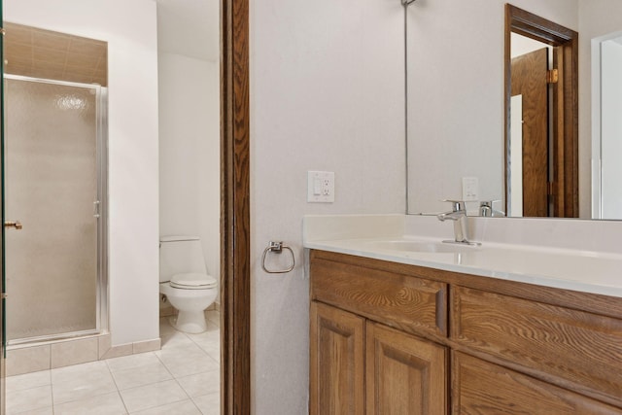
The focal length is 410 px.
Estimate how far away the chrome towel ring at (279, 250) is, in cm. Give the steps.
Edges: (261, 260), (295, 260)
Physical size ≈ 12.1 cm
Size in pixels = 295 − 261 = 34 px
Depth = focal length × physical size ÷ size in pixels = 410 × 12.1 ÷ 34 = 145.9 cm
